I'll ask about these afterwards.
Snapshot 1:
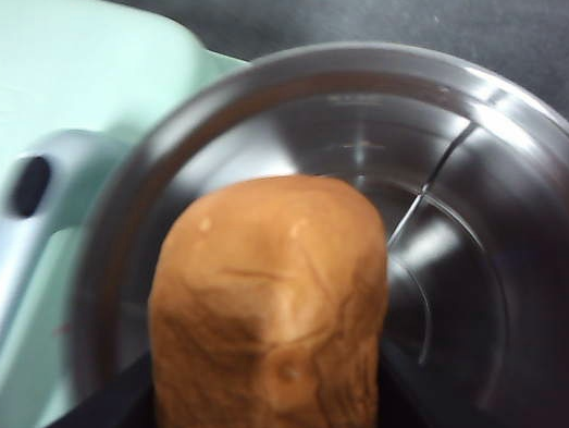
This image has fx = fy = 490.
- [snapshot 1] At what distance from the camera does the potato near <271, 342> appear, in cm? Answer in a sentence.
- I'd estimate 7.9 centimetres.
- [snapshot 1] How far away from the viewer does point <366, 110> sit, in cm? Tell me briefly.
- Close to 13.7 centimetres.
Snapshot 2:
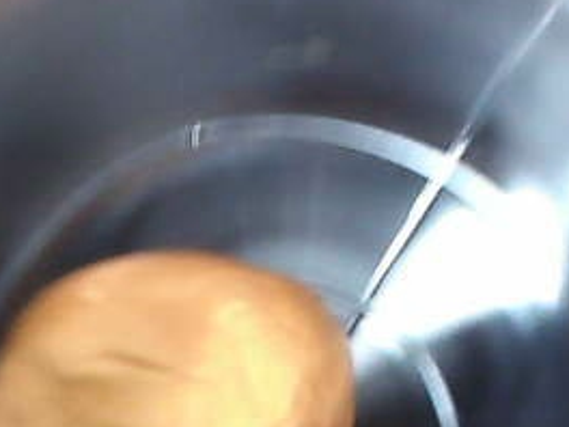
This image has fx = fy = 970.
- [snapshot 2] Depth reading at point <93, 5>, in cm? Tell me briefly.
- Estimated at 15.3 centimetres.
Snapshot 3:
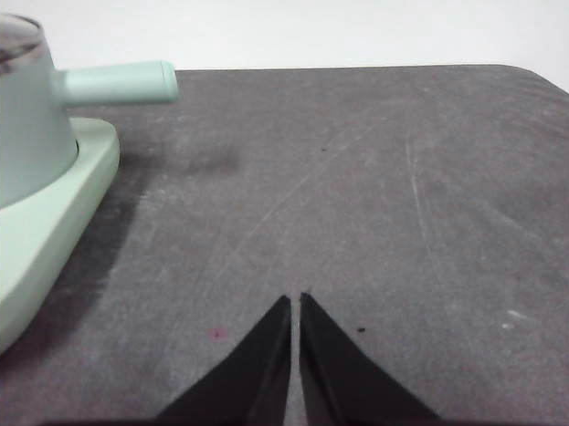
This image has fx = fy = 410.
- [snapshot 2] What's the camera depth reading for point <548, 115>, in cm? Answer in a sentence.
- That's 15.5 centimetres.
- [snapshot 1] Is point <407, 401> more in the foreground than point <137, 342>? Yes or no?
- Yes.
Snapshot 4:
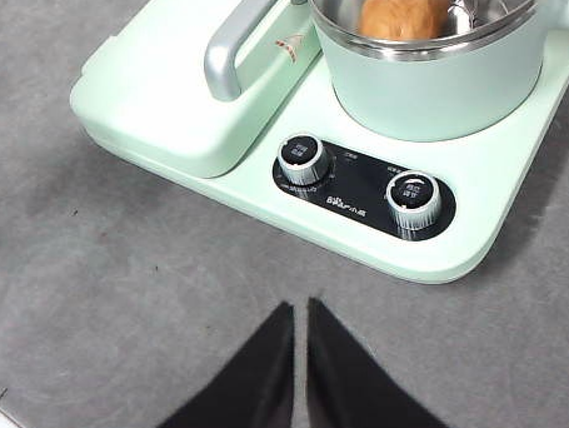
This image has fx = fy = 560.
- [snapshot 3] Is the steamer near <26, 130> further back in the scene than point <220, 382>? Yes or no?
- Yes.
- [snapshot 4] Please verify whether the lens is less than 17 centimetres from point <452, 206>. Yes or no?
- No.
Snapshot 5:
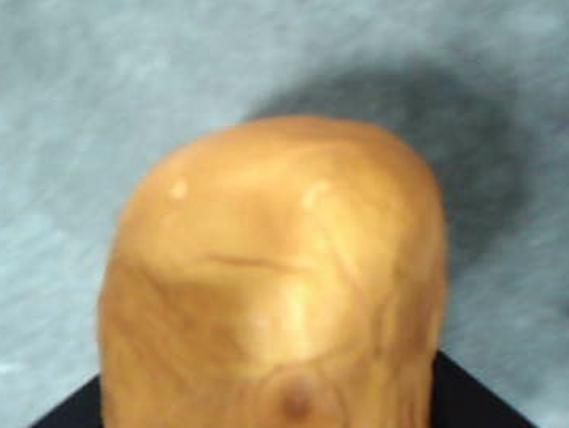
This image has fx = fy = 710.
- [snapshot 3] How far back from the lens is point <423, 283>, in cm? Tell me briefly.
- Maybe 29.1 centimetres.
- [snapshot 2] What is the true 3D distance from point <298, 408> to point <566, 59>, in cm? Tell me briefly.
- About 6.8 centimetres.
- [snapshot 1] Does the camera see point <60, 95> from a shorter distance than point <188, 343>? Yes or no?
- No.
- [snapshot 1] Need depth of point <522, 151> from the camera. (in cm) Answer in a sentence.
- The depth is 13.0 centimetres.
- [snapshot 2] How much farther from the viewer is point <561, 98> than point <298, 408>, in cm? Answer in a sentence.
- Depth difference is 3.3 centimetres.
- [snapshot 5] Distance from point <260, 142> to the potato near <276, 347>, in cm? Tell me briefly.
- approx 2.6 centimetres
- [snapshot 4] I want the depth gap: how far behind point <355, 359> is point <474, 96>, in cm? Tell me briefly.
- Something like 25.8 centimetres.
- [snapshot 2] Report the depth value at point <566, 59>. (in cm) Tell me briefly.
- 15.1 centimetres from the camera.
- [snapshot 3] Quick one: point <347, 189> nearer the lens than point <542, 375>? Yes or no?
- No.
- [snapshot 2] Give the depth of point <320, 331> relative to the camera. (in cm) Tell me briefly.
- 12.9 centimetres, roughly.
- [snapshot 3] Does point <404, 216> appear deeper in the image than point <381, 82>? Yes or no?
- No.
